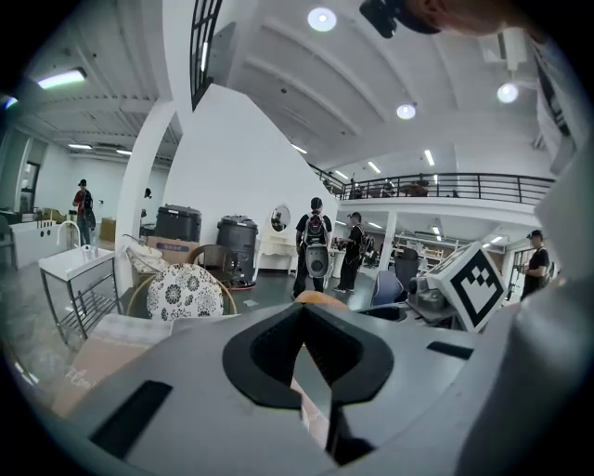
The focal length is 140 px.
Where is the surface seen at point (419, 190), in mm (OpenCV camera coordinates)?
(4113, -1596, 3817)

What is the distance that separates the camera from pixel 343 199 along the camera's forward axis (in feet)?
20.573

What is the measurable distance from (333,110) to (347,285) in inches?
241.67

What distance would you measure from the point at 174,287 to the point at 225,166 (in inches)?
90.82

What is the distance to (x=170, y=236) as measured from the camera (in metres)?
1.328

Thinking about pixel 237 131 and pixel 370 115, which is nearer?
pixel 237 131

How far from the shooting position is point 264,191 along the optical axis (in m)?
2.640

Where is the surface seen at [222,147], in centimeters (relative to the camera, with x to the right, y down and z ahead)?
(-136.3, -158.6, 206.3)

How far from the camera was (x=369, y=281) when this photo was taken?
13.391ft

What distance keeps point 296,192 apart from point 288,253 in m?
1.366

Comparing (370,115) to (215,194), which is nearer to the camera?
(215,194)

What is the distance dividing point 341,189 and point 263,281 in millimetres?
5633

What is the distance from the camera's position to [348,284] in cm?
286.9

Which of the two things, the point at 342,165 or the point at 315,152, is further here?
the point at 315,152

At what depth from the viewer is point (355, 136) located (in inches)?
212.42

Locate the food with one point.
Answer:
(319, 300)

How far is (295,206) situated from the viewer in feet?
10.179

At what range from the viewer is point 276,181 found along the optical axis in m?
2.748
